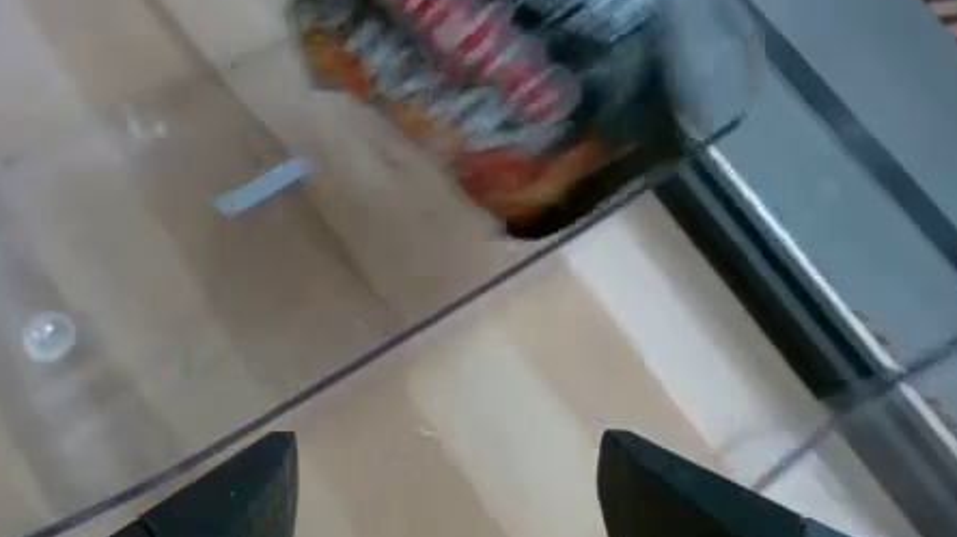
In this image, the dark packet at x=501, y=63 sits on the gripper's right.
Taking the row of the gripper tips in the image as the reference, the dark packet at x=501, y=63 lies above it.
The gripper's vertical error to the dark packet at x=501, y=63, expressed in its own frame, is 2.4 inches up.
